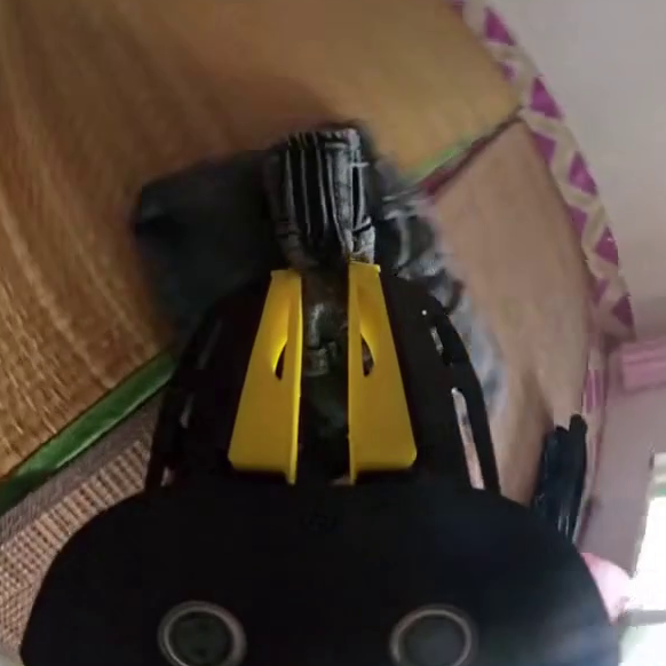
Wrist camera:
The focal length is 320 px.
Q1. what is distance of the point at (586, 395) to the camera
Measure in m.
A1. Approx. 0.865 m

Q2. More than 0.74 m between the camera and the point at (595, 173)?
A2. Yes

Q3. Guess how far the point at (98, 342) is from the lens. Measure in m.
A3. Approx. 0.156 m

Q4. Along the viewing direction, how far away is the point at (510, 0) in m?
A4. Approx. 0.727 m

Q5. Which of the point at (610, 401) and the point at (490, 101) is at the greater distance from the camera?
A5. The point at (610, 401)

Q6. The point at (595, 173) is how far from the point at (490, 101) in m?
A6. Approx. 0.742 m

Q7. Please give distance of the point at (98, 342) from the point at (510, 0). Measure in m.
A7. Approx. 1.691 m

